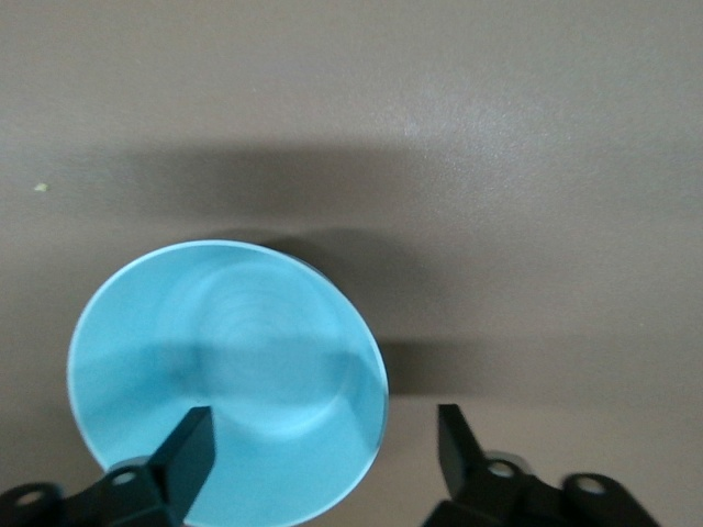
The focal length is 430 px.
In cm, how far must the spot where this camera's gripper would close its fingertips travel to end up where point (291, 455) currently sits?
4.9

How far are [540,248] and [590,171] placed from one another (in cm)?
3.8

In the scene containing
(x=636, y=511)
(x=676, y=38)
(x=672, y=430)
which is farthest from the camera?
(x=672, y=430)

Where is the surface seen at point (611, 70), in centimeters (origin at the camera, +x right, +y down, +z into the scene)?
(10.6, -8.0, 17.4)

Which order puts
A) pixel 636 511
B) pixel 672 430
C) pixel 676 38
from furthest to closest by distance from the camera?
pixel 672 430, pixel 676 38, pixel 636 511

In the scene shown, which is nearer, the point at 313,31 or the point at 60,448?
the point at 313,31

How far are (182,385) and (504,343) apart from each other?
0.16 m

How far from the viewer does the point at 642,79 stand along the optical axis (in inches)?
6.85

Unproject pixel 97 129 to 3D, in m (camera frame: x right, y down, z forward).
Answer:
(-0.113, -0.060, 0.186)

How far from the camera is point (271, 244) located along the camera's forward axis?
19.5 cm

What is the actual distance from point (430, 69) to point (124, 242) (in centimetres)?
15.7

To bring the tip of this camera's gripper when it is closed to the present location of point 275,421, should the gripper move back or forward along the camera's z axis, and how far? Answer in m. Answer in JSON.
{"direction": "forward", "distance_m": 0.046}

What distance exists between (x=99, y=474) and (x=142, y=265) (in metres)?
0.14

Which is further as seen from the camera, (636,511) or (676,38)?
(676,38)

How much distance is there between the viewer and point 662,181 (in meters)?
0.18

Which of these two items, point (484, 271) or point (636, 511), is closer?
point (636, 511)

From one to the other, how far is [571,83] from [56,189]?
230mm

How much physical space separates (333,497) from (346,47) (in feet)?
0.59

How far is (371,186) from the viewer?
0.18 meters

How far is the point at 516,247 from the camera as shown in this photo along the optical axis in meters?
0.19

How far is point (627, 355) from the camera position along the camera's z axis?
0.643 ft

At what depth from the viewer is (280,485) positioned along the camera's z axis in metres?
0.18

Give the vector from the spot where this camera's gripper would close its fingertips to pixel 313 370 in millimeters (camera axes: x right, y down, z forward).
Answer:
(-9, -9, 40)

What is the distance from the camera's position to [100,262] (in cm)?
19.8

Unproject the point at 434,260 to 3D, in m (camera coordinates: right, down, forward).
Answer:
(0.036, -0.002, 0.191)

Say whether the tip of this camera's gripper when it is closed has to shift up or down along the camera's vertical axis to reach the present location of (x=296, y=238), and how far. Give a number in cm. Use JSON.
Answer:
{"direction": "up", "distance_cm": 7.2}

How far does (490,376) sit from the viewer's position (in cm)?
20.1
